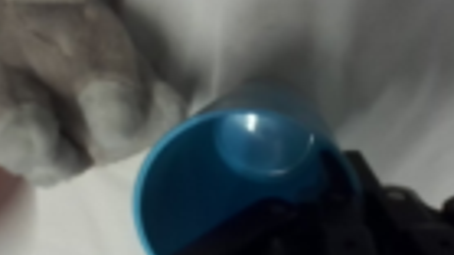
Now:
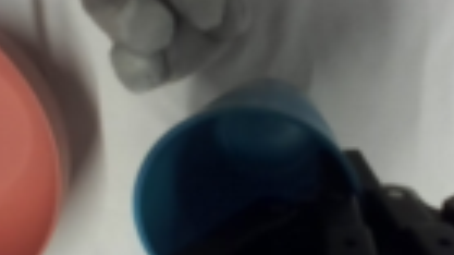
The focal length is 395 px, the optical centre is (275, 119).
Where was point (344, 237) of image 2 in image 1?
on the gripper
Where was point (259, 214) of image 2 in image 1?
on the gripper
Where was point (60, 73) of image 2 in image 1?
out of view
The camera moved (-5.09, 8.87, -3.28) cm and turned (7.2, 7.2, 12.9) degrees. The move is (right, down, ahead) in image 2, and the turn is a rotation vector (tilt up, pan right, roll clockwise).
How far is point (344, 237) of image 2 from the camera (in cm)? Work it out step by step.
In image 1: it moves with the camera, so can't triangulate
Depth by eye ~ 9.2 cm
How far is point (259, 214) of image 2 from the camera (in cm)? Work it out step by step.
In image 1: it moves with the camera, so can't triangulate
Depth by eye ~ 11.1 cm
